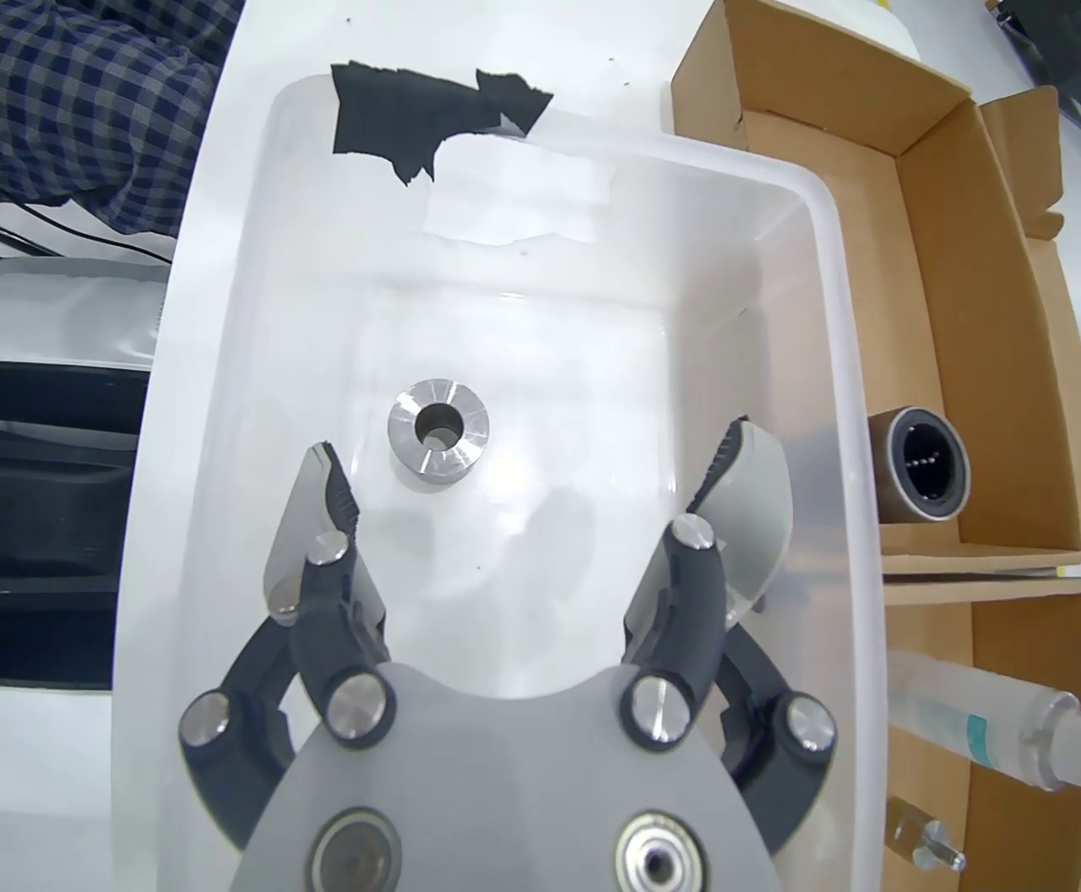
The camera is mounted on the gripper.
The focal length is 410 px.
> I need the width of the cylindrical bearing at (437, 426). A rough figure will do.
About 4 cm.
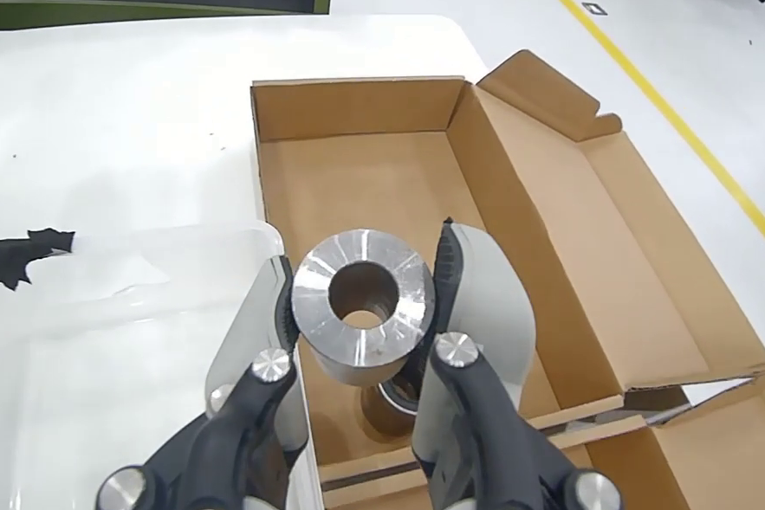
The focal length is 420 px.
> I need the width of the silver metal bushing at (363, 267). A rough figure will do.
About 4 cm.
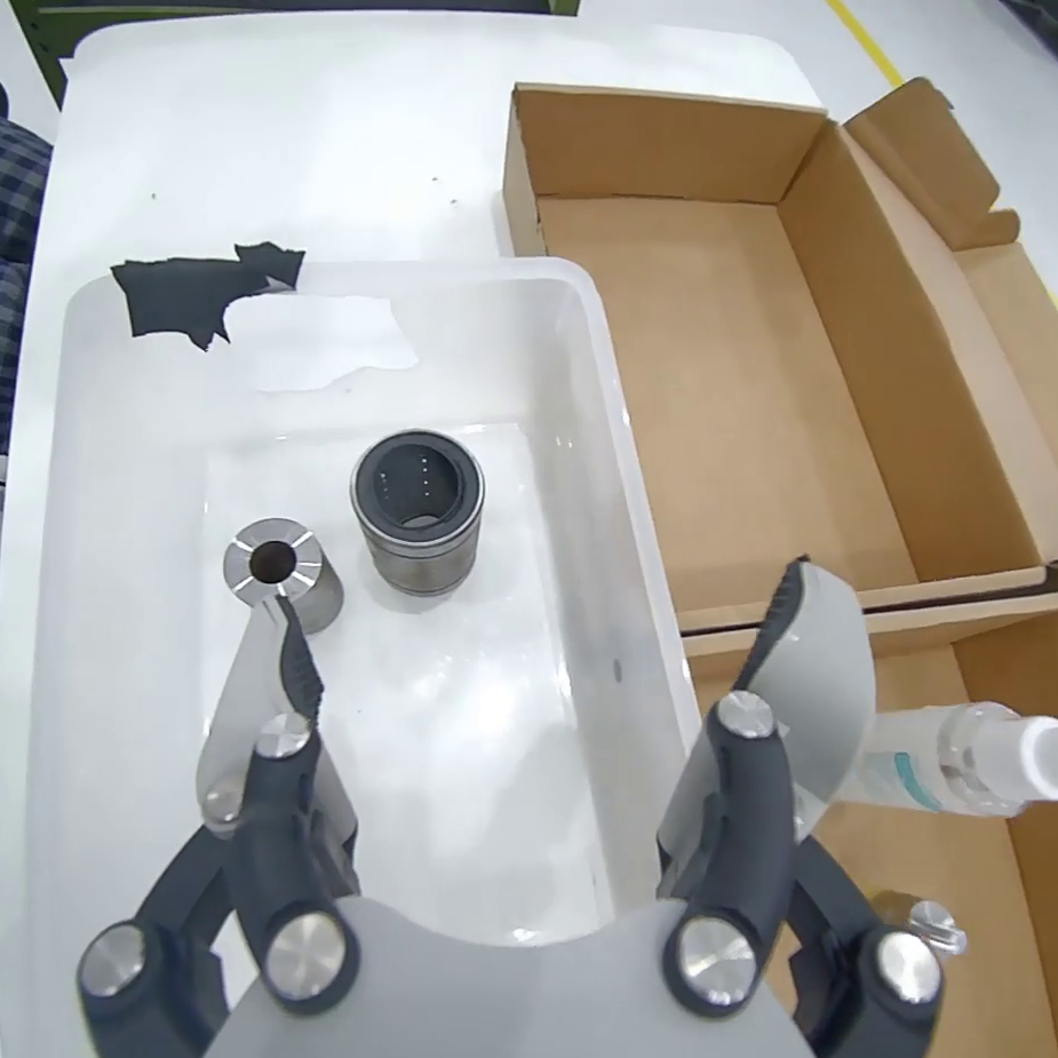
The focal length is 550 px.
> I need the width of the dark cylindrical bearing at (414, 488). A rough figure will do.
About 5 cm.
